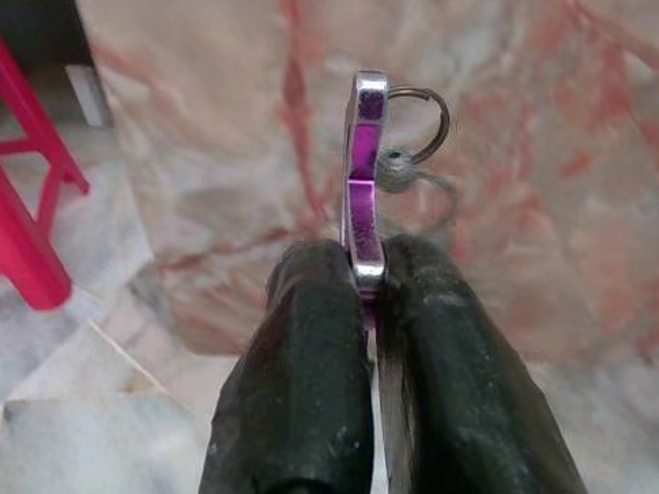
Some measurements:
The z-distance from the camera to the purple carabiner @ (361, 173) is 10 cm.
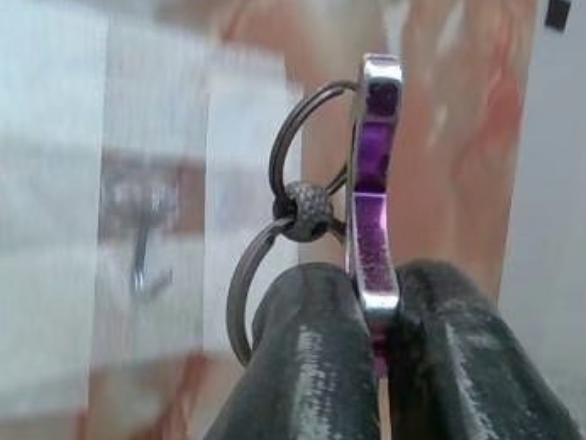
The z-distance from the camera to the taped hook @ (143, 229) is 18 cm.
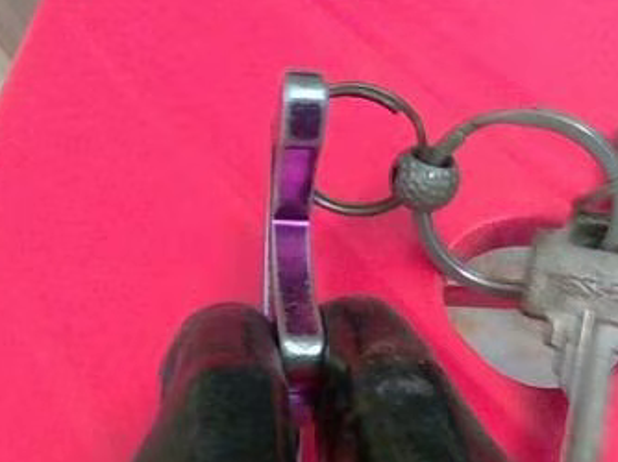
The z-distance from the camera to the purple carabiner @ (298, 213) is 11 cm.
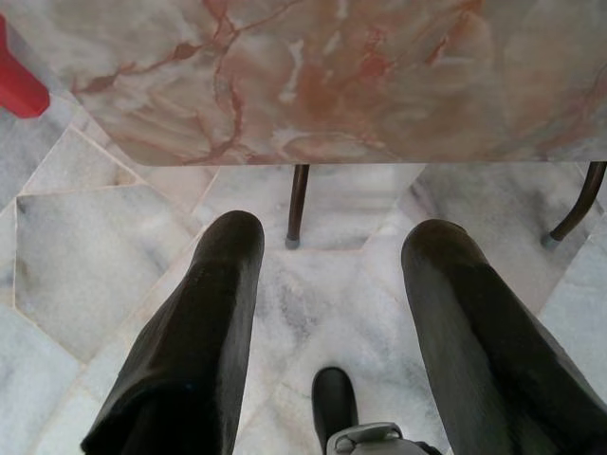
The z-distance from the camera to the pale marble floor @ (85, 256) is 71 cm.
